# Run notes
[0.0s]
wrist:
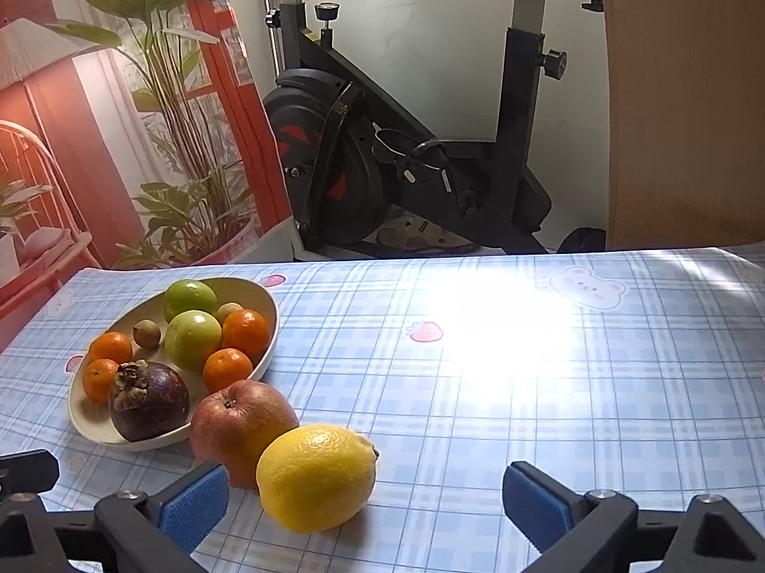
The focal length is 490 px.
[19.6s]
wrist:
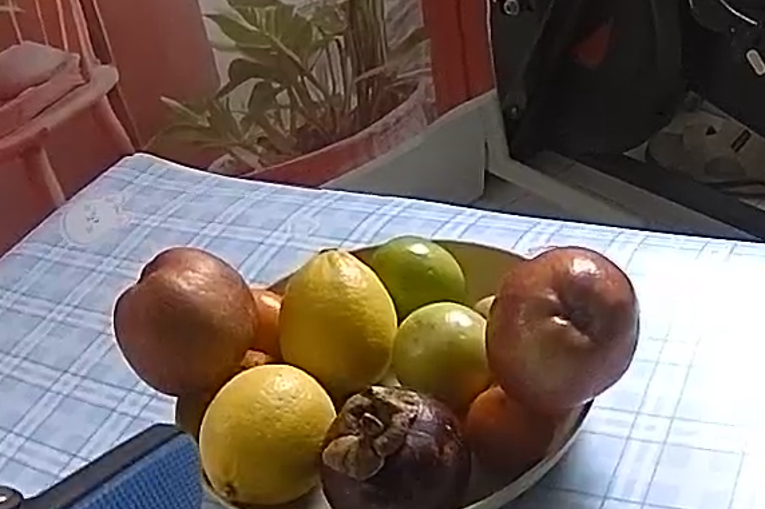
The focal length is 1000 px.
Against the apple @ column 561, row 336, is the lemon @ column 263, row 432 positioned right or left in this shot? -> left
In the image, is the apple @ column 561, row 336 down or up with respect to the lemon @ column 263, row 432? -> up
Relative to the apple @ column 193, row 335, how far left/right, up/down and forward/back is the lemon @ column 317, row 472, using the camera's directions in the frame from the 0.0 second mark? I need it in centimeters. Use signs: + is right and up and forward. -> [+10.4, -6.7, -12.1]
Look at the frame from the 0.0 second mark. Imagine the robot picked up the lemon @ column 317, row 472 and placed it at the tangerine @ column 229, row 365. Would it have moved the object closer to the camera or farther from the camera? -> farther
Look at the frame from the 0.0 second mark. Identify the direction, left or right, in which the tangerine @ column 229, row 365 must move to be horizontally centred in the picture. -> right
